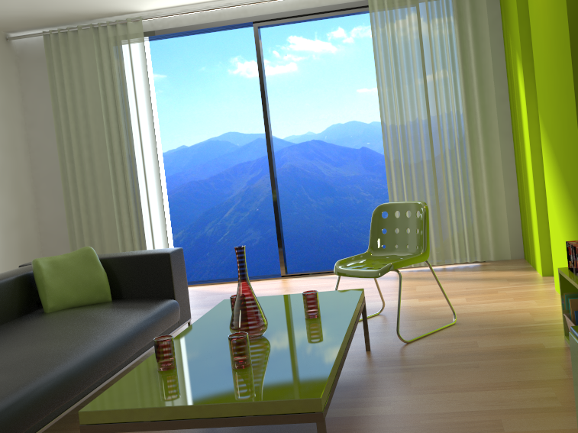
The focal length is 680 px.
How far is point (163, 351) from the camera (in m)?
2.567
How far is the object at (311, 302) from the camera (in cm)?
319.9
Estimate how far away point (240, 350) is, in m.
2.484
